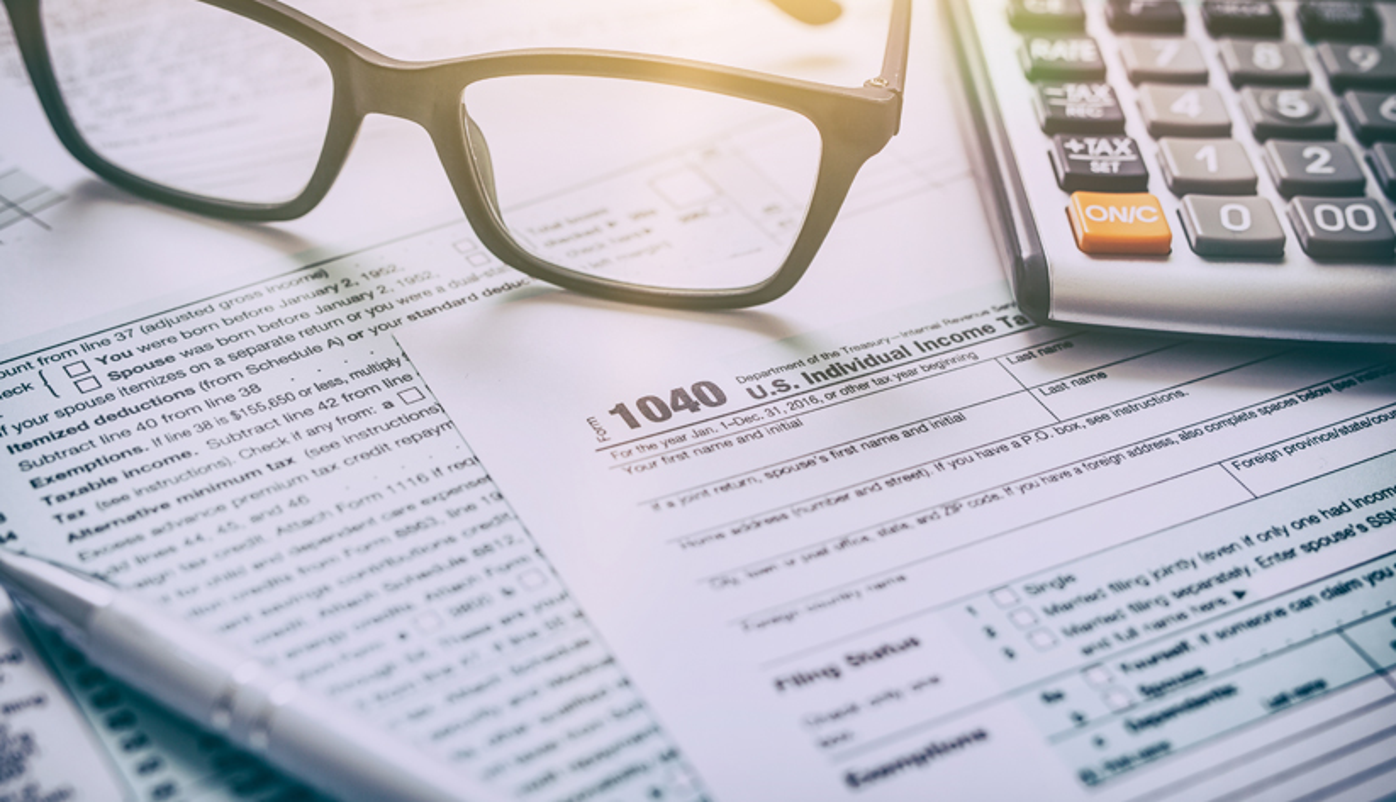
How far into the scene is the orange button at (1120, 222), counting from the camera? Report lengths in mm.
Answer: ~189 mm
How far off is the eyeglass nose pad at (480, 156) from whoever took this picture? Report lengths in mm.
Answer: ~199 mm
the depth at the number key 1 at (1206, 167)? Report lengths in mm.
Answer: ~197 mm
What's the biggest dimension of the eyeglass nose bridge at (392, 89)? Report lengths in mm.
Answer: ~16 mm
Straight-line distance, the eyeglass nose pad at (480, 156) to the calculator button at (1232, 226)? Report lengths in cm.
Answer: ~10.2 cm
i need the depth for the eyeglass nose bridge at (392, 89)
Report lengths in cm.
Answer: ~19.0 cm
